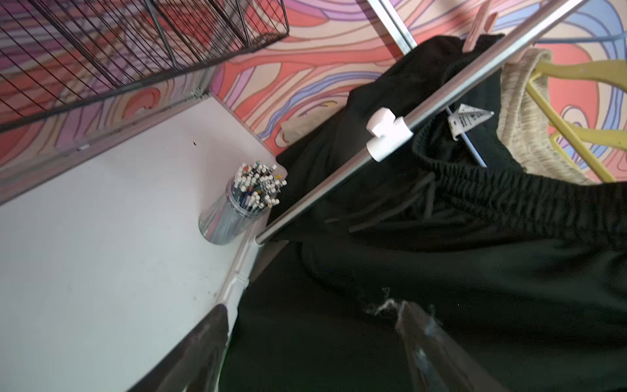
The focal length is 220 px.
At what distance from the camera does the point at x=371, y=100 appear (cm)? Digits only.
34.8
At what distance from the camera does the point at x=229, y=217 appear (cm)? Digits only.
38.2
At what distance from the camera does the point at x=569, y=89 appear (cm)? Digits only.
47.0
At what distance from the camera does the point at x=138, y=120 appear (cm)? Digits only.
48.7
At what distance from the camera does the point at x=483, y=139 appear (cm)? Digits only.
23.2
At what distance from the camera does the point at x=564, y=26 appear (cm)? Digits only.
42.2
